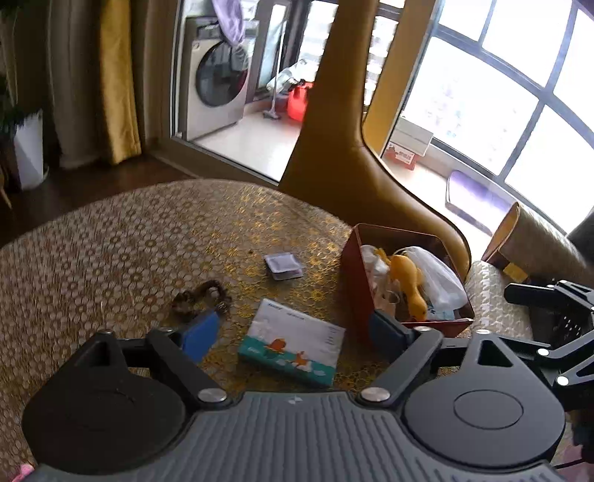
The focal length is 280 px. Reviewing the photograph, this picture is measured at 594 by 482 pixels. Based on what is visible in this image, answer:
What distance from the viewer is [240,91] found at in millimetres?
1718

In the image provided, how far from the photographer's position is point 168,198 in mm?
463

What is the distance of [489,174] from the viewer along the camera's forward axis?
1.896 m

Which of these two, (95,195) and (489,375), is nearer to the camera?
(489,375)

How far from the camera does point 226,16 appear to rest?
115.2 centimetres

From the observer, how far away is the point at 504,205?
185.3cm

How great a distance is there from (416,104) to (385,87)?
5.147 ft

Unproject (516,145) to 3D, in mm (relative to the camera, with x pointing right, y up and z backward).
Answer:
(1856, 843, -1648)

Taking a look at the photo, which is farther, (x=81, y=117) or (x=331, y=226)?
(x=81, y=117)

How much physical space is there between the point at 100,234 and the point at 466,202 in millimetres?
2169

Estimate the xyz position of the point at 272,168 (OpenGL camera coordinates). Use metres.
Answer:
(-0.129, 0.463, -1.590)

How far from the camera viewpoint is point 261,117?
210.1 centimetres

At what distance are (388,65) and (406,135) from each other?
4.370 ft

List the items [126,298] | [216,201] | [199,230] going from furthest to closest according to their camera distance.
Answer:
[216,201]
[199,230]
[126,298]

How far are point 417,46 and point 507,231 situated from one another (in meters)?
0.598

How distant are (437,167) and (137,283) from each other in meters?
2.340

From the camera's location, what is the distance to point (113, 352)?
0.236 ft

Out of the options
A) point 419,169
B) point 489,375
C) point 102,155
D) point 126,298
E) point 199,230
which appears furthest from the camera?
point 419,169

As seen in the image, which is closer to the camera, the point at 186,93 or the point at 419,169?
the point at 186,93

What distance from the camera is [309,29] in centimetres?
194.4

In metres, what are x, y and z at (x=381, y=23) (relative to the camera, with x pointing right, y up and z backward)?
(0.699, 1.800, -1.609)

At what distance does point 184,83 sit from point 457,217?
1.939 meters

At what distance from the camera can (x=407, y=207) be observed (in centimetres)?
68.3
